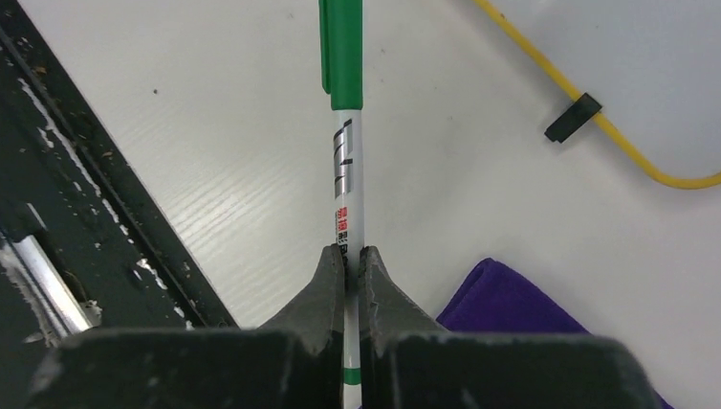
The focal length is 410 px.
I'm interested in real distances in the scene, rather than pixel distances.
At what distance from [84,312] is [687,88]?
36.1 cm

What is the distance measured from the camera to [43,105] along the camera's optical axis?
0.266 m

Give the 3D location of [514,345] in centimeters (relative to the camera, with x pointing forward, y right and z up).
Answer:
(3.3, 1.2, -1.1)

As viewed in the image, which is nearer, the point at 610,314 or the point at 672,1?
the point at 672,1

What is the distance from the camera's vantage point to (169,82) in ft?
0.886

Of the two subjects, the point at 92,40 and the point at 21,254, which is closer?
the point at 21,254

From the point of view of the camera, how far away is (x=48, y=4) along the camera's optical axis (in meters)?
0.276

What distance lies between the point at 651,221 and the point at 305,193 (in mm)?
225

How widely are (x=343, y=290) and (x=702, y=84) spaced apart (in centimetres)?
22.4

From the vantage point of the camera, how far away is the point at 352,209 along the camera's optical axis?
0.139 metres

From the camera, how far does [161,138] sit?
0.265m

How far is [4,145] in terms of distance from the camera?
26.0 centimetres

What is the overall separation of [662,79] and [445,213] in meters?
0.136

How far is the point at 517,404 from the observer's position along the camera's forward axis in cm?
3.0

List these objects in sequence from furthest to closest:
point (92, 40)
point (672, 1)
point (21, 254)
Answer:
point (92, 40) > point (21, 254) > point (672, 1)

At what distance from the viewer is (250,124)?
268mm

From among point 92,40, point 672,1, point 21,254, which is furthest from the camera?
point 92,40

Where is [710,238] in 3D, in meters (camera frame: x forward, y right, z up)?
(0.268, 0.228, -0.022)

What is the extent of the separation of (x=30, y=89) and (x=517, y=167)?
1.058 ft

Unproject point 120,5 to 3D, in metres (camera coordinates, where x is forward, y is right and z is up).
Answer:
(0.277, -0.162, 0.134)

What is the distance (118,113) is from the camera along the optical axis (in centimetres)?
26.6

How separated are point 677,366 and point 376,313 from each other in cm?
27.1
